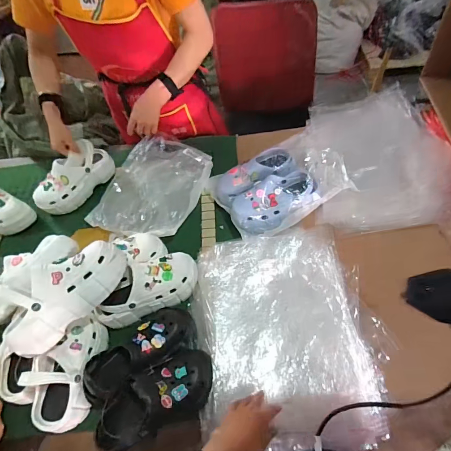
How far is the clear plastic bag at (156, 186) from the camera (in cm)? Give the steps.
Edges: (180, 142), (119, 234)
True span ≈ 32.5 cm
Span in pixels = √((180 - 119)² + (234 - 142)²) = 110 px
Focal length ≈ 320 px
Distance from the camera = focal length · true span / span in pixels = 320 · 32.5 / 110 = 94.5 cm
